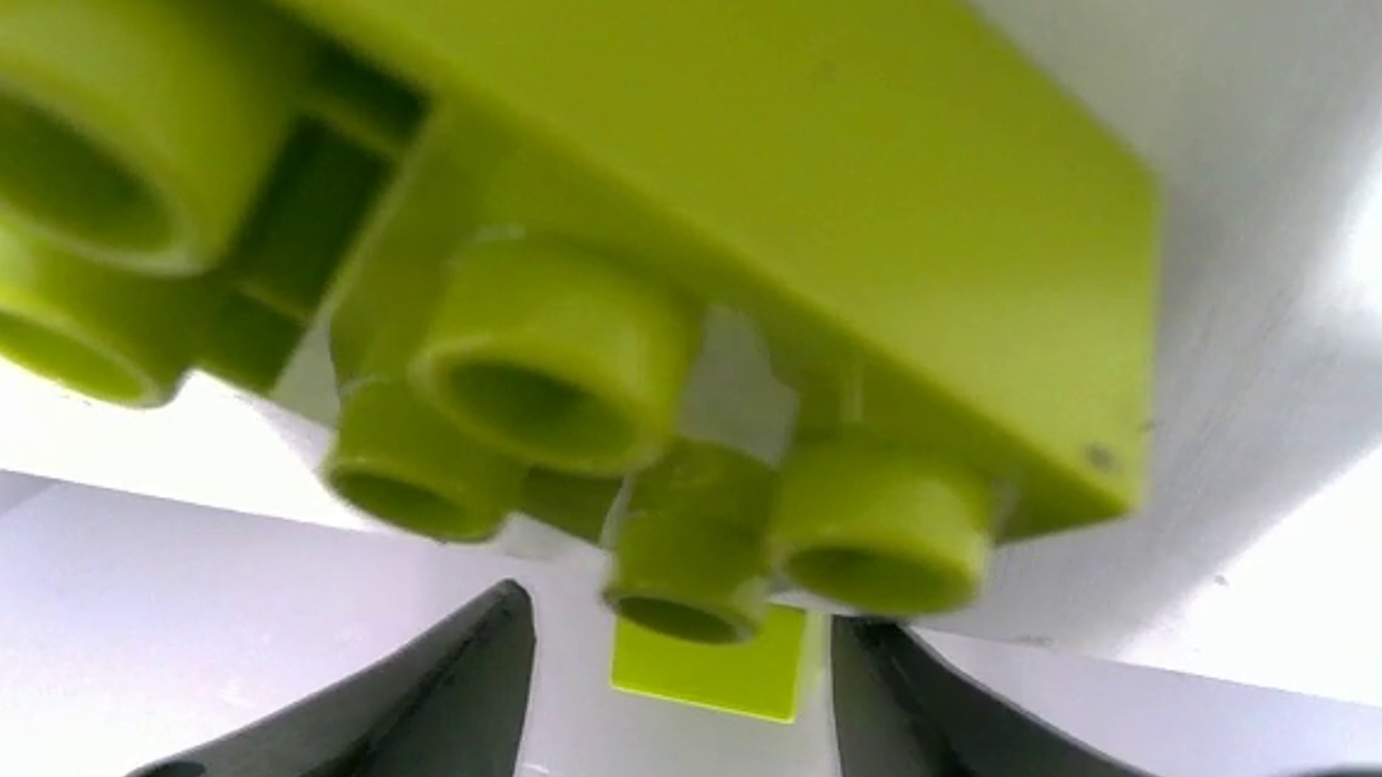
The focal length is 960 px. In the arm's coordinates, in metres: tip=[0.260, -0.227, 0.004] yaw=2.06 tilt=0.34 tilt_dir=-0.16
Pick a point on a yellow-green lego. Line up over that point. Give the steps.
Yellow-green lego: at (489, 137)
Going straight down, the gripper lands at: (679, 598)
Gap right in the image ~ 0.002 m
Gap up in the image ~ 0.119 m
Image right, in the arm's axes = (cos(yaw), sin(yaw)) = (cos(2.06), sin(2.06)) = (-0.470, 0.883)
Image up, in the arm's axes = (-sin(yaw), cos(yaw)) = (-0.883, -0.470)
Move = gap right * image right + gap up * image up = 0.002 * (-0.470, 0.883) + 0.119 * (-0.883, -0.470) = (-0.106, -0.054) m
Target = tip + move = (0.260, -0.227) + (-0.106, -0.054) = (0.154, -0.281) m
Length of the move = sqrt((-0.106)**2 + (-0.054)**2) = 0.119 m
Lined up before the move (within 0.02 m)? 0.119 >= 0.02, so no
